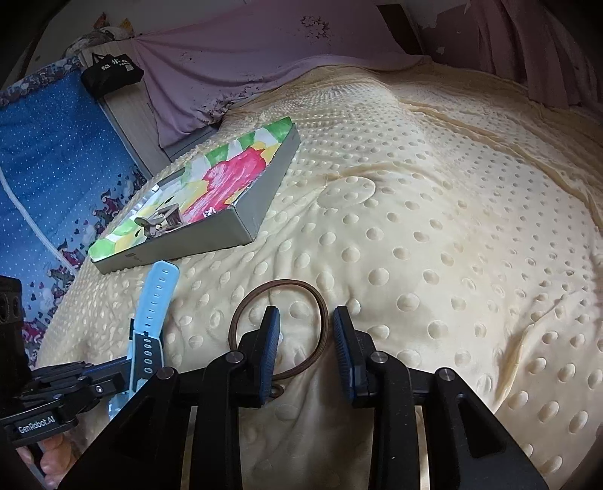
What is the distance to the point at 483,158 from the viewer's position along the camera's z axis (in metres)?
0.236

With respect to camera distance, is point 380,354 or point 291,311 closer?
point 380,354

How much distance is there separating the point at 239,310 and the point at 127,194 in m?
1.262

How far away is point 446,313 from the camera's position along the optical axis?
3.89 inches

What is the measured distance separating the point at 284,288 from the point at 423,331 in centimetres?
7.8

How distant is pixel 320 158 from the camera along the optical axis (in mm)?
248

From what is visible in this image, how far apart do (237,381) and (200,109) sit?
4.997ft

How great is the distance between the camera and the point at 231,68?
1082mm

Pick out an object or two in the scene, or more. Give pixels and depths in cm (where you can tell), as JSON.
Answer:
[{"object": "brown hair tie", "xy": [280, 298]}, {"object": "blue watch", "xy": [152, 313], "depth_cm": 12.4}, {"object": "tray", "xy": [259, 211], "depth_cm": 19.0}]

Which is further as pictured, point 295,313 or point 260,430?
point 295,313

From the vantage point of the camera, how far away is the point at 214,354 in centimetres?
12.0

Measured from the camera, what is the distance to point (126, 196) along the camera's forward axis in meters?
0.938

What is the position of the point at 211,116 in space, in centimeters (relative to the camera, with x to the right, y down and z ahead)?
(-55.0, -82.9, 113.7)

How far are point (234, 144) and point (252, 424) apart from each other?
393mm

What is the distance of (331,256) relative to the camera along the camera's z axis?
0.133m

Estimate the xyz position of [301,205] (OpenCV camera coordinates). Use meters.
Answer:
(-0.001, -0.040, 0.190)

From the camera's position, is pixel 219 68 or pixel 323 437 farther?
pixel 219 68

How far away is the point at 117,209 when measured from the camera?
0.876m
